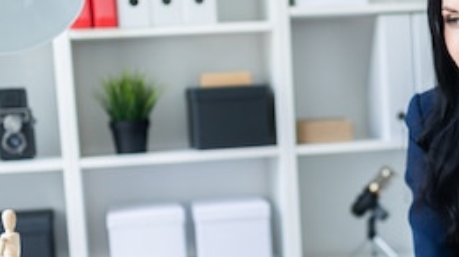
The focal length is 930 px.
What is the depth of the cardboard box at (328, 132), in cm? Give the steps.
Opposite edges: (296, 132), (353, 129)
Real span ≈ 17.1 cm
Span in the image = sqrt((353 - 296)^2 + (132 - 129)^2) = 57 px
Depth = focal length * real span / span in the image = 930 * 17.1 / 57 = 279.0 cm
